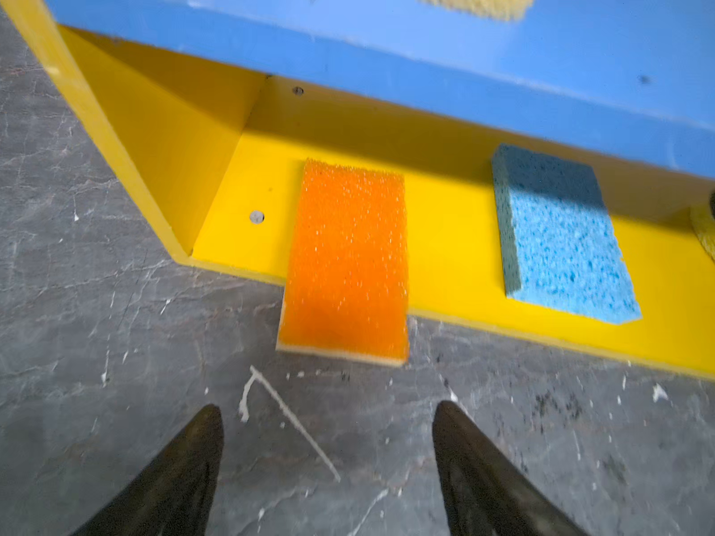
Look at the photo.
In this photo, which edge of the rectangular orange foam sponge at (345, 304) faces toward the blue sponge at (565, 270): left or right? Right.
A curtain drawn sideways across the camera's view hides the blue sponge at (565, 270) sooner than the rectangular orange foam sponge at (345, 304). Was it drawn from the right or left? Right.
